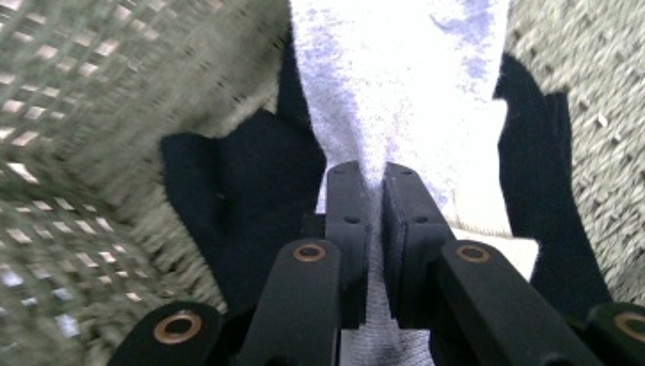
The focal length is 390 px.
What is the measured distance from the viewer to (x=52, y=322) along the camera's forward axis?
0.11m

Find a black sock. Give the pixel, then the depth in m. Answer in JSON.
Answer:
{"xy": [233, 196], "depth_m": 0.145}

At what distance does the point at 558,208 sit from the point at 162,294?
0.538ft

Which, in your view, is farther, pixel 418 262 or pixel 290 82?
pixel 290 82

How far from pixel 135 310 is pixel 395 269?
10.0 cm

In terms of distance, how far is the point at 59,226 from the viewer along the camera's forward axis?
0.466 feet

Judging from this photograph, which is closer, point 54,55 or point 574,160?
point 54,55

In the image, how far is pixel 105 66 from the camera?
158 mm

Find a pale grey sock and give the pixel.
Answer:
(402, 80)

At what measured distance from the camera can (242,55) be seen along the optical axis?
0.567 feet

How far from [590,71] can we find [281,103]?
13.2 cm

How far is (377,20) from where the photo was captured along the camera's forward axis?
110 millimetres

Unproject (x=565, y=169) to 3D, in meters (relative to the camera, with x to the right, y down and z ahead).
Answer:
(0.100, -0.006, 0.152)

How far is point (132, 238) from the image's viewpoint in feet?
0.57

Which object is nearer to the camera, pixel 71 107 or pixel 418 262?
pixel 418 262

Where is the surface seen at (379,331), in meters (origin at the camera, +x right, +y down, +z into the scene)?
(0.014, 0.037, 0.095)

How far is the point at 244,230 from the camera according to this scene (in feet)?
0.47

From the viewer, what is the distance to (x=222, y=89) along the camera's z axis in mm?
174

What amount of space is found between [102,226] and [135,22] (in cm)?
8.2
